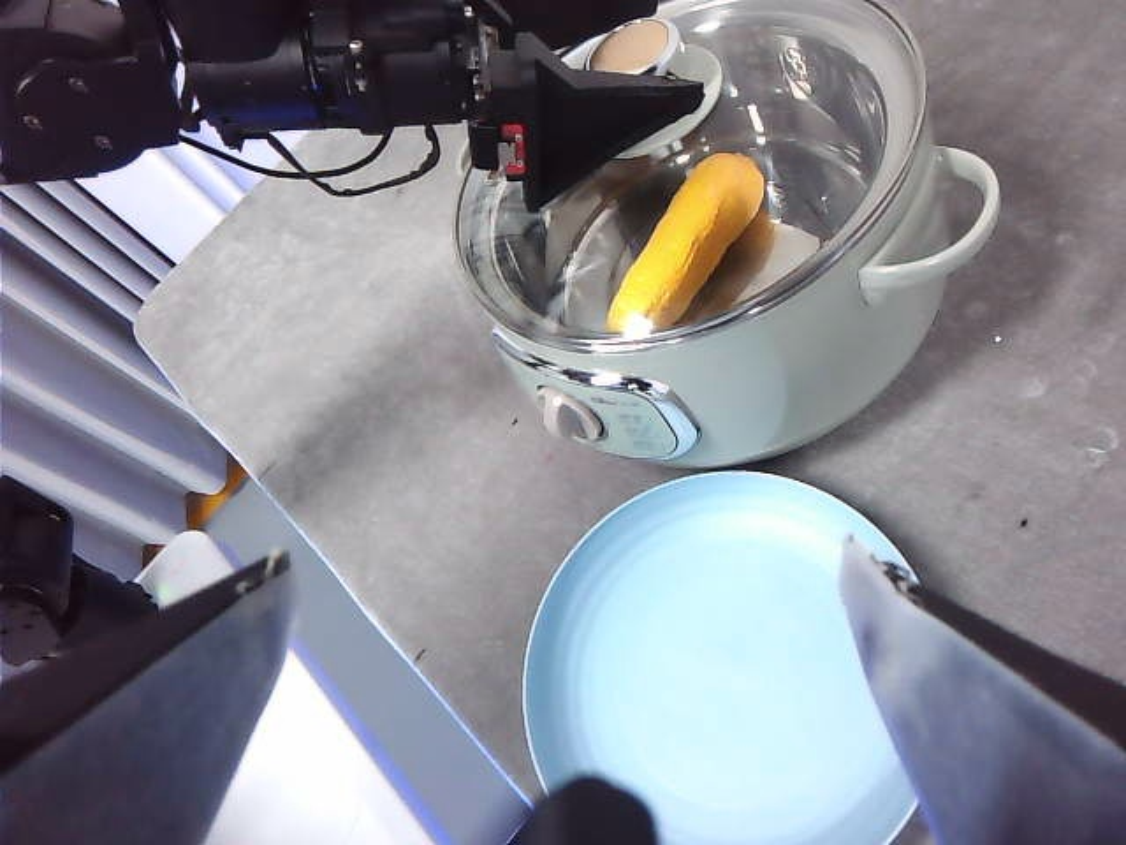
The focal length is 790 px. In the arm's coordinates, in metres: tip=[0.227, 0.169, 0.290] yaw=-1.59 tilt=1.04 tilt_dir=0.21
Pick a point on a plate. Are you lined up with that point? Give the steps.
Plate: at (694, 676)
Going straight down, the gripper lands at: (799, 834)
Gap right in the picture ≈ -0.040 m
Gap up in the picture ≈ 0.070 m
Picture right, in the arm's axes = (cos(yaw), sin(yaw)) = (cos(-1.59), sin(-1.59)) = (-0.019, -1.000)
Picture up, in the arm's axes = (-sin(yaw), cos(yaw)) = (1.000, -0.019)
Move = gap right * picture right + gap up * picture up = -0.040 * (-0.019, -1.000) + 0.070 * (1.000, -0.019) = (0.071, 0.039) m
New position = tip + move = (0.227, 0.169) + (0.071, 0.039) = (0.298, 0.208) m
Length of the move = sqrt(0.071^2 + 0.039^2) = 0.081 m
Lined up (within 0.02 m)? 0.081 >= 0.02, so no
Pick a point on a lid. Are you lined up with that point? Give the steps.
Lid: at (822, 88)
Going straight down, the gripper lands at: (799, 834)
Gap right in the picture ≈ 0.077 m
Gap up in the picture ≈ 0.326 m
Picture right, in the arm's axes = (cos(yaw), sin(yaw)) = (cos(-1.59), sin(-1.59)) = (-0.019, -1.000)
Picture up, in the arm's axes = (-sin(yaw), cos(yaw)) = (1.000, -0.019)
Move = gap right * picture right + gap up * picture up = 0.077 * (-0.019, -1.000) + 0.326 * (1.000, -0.019) = (0.325, -0.083) m
New position = tip + move = (0.227, 0.169) + (0.325, -0.083) = (0.552, 0.086) m
Length of the move = sqrt(0.325^2 + (-0.083)^2) = 0.335 m
Lined up (within 0.02 m)? 0.335 >= 0.02, so no
